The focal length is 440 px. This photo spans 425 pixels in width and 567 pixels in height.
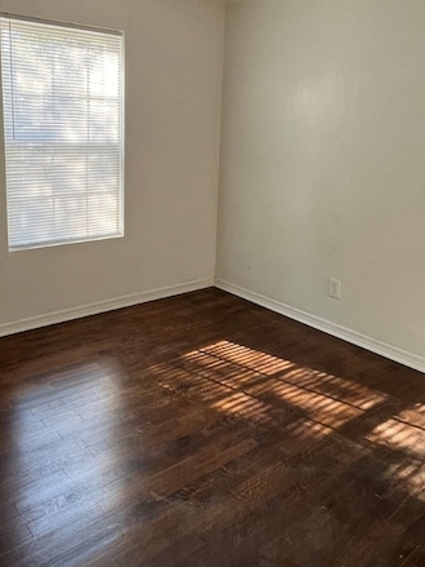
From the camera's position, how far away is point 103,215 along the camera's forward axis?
10.9 ft

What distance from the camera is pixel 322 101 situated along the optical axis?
3.07 meters

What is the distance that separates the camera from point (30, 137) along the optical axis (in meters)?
2.73

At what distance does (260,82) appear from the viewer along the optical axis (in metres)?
3.41

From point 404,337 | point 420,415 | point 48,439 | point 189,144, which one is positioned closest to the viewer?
point 48,439

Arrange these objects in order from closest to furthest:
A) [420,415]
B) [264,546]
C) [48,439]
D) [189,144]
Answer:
[264,546] < [48,439] < [420,415] < [189,144]

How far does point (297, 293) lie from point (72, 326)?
1.73m

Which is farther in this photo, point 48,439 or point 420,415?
point 420,415

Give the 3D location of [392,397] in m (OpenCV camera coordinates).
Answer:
(0.94, 0.57, 2.71)

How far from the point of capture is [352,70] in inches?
113

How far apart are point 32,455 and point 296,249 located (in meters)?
2.32

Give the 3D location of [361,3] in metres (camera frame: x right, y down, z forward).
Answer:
(0.95, -1.83, 2.72)

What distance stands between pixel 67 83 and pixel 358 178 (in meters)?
2.11

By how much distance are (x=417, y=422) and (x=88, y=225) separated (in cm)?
237

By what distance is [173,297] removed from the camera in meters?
3.91

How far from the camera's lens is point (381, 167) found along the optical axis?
288 centimetres

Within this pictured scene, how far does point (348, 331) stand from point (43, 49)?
2.87 m

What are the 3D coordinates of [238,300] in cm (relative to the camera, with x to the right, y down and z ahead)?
(19, 9, 396)

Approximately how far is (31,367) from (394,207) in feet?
8.05

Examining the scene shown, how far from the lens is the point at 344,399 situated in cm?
265

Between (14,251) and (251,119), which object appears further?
(251,119)

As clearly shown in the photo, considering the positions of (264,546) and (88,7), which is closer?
(264,546)

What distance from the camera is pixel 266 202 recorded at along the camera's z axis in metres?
3.63
